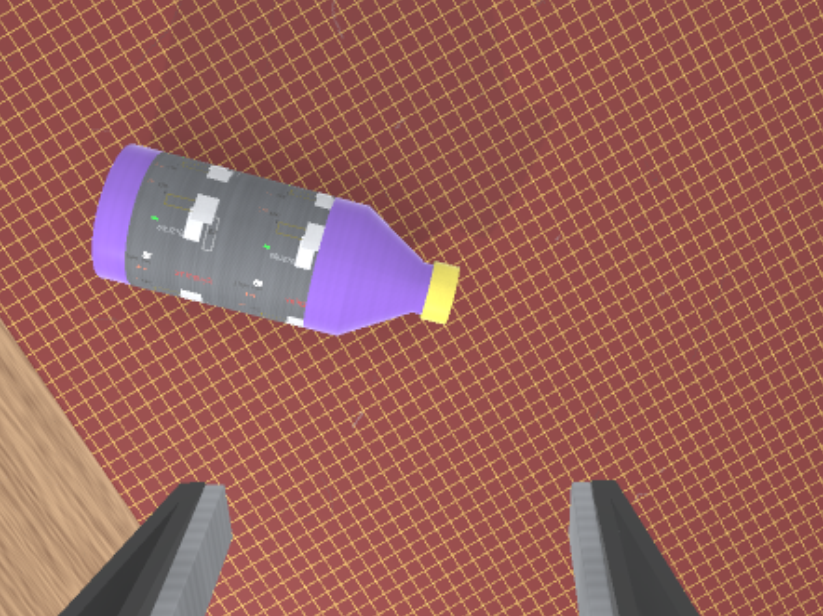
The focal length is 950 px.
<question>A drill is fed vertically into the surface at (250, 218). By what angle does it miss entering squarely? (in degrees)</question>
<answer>Approx. 27°</answer>
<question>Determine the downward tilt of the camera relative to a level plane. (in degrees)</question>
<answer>Approx. 82°</answer>
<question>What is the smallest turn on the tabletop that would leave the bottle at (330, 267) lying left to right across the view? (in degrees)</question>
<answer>Approx. 14°</answer>
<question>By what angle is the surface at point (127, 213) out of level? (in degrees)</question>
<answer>Approx. 6°</answer>
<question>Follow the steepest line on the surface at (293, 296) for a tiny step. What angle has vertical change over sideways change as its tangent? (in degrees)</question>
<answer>Approx. 29°</answer>
